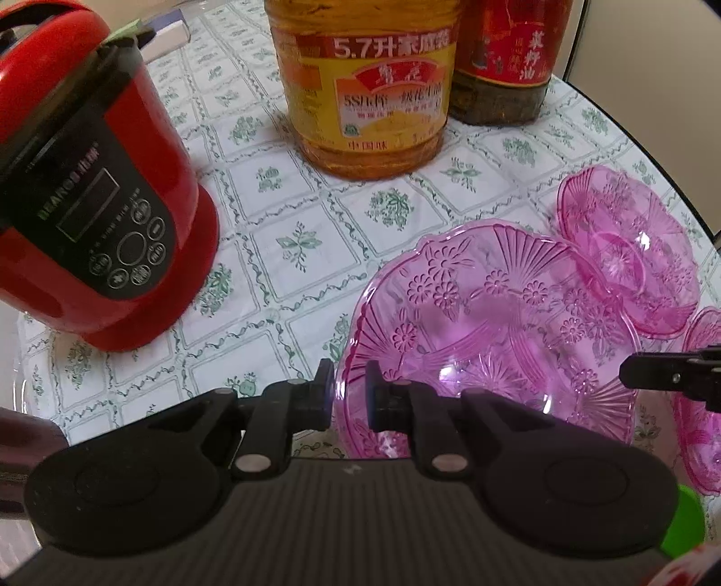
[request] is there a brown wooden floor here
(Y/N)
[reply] N
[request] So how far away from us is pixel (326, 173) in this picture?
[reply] 326 millimeters
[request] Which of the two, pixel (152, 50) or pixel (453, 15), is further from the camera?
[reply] pixel (152, 50)
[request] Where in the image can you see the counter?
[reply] (280, 271)
